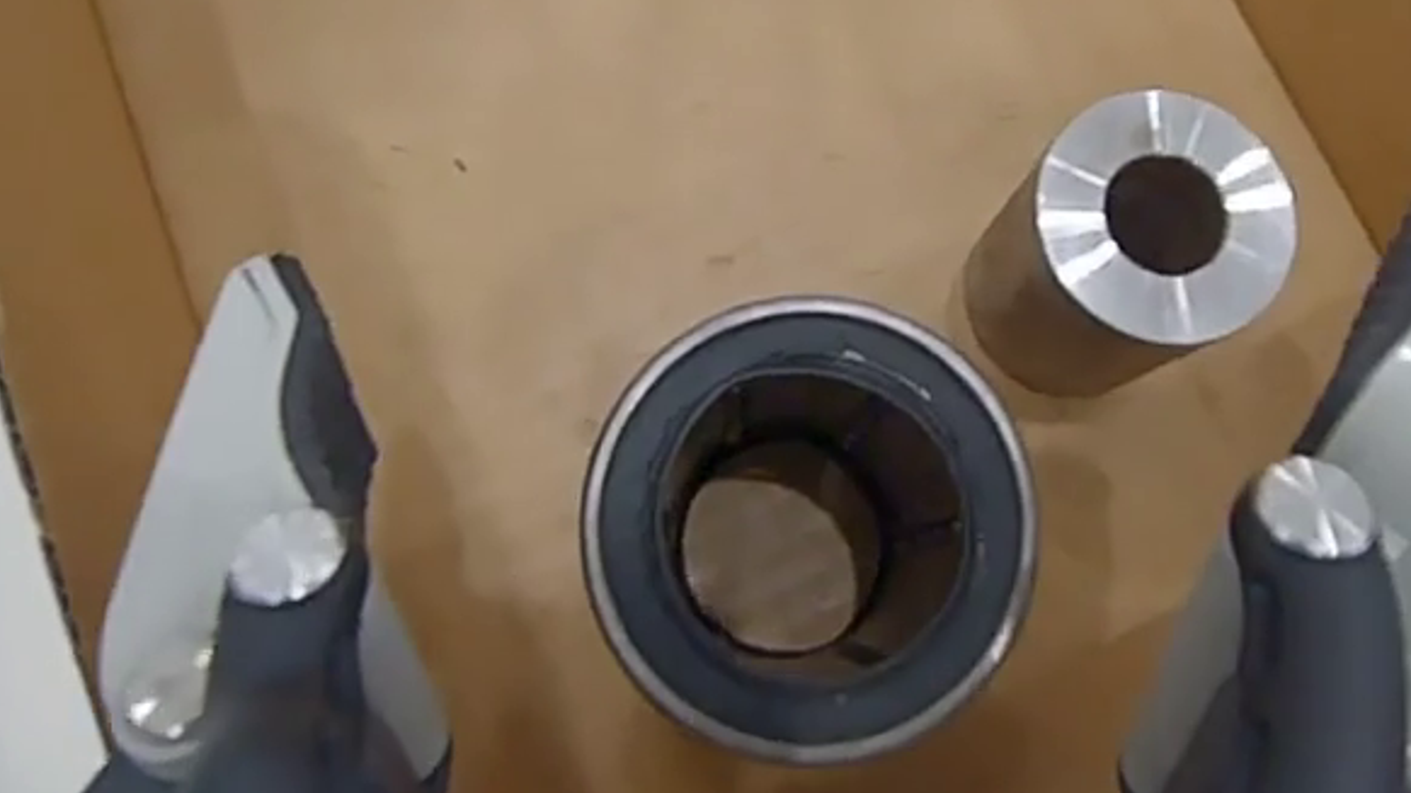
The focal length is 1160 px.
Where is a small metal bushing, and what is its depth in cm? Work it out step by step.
Position in the image: (1150, 236)
Opposite edges: (1067, 129), (1180, 355)
Size in pixels = √((1180 − 1067)² + (355 − 129)²) = 253 px
Real size ≈ 3.5 cm
Distance from the camera = focal length × real size ÷ size in pixels = 1160 × 3.5 ÷ 253 = 16.0 cm
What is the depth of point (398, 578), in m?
0.19
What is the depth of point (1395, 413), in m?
0.09
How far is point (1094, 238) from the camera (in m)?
0.16
